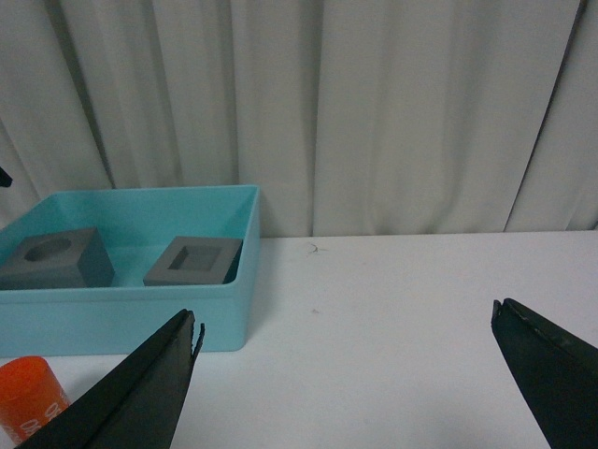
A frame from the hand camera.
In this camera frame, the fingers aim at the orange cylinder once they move down.
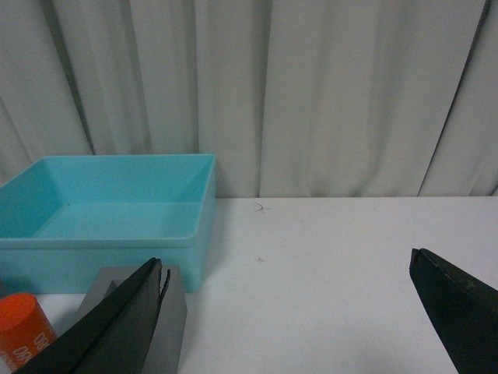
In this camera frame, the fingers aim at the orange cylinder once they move down.
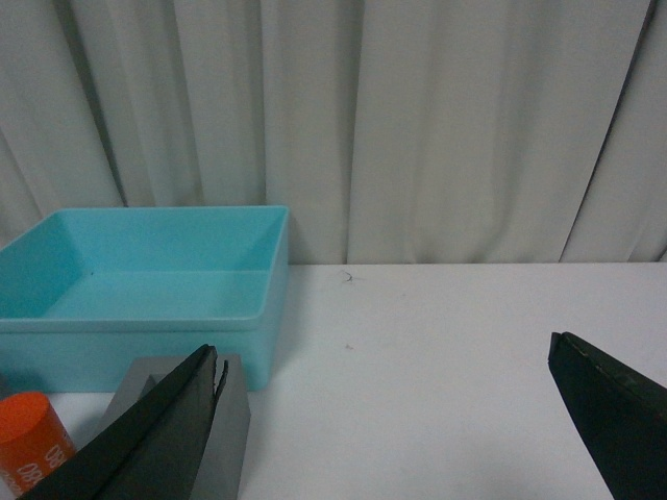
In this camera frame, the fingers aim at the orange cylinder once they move down.
